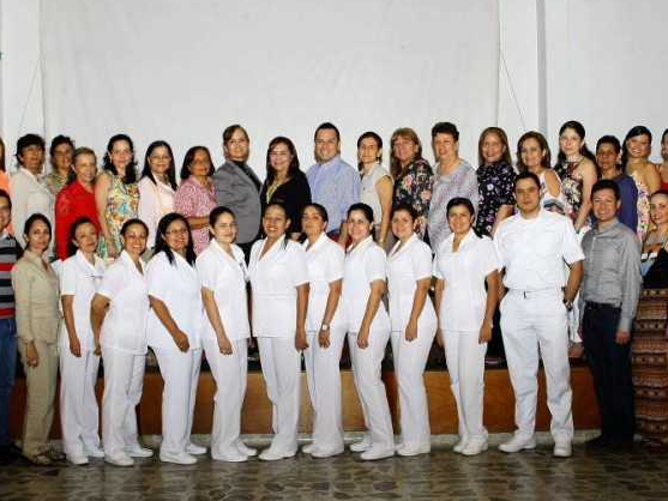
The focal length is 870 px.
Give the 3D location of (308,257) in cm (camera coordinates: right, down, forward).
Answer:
(-14, 4, 491)

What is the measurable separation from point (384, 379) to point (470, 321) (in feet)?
2.32

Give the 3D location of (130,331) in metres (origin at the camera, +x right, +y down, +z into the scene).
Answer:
(-1.13, 0.45, 4.79)

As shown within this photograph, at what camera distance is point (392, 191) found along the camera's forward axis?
5.43 m

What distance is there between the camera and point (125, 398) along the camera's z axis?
190 inches

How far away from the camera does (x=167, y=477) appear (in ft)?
14.8

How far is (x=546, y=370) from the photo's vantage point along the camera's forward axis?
4930 millimetres

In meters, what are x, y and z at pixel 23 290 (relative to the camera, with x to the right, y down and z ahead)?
(-1.71, 0.22, 4.74)

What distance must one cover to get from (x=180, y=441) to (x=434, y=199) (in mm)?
2093

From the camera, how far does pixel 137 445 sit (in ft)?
16.4

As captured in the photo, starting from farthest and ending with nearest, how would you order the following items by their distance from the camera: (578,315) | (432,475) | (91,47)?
(91,47), (578,315), (432,475)

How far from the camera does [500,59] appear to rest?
7.97m

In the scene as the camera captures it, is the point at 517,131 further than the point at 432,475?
Yes

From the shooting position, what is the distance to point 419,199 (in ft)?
17.5

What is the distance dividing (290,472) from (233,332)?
2.77 ft

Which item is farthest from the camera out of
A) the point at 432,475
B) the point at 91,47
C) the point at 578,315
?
the point at 91,47

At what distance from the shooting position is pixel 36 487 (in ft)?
14.3

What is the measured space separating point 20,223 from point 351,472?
2715 millimetres

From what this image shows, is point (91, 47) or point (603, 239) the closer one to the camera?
point (603, 239)

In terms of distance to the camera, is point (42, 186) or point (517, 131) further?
point (517, 131)

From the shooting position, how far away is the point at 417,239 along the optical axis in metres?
4.95

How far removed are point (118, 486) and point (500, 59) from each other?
211 inches

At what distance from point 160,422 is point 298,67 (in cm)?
379
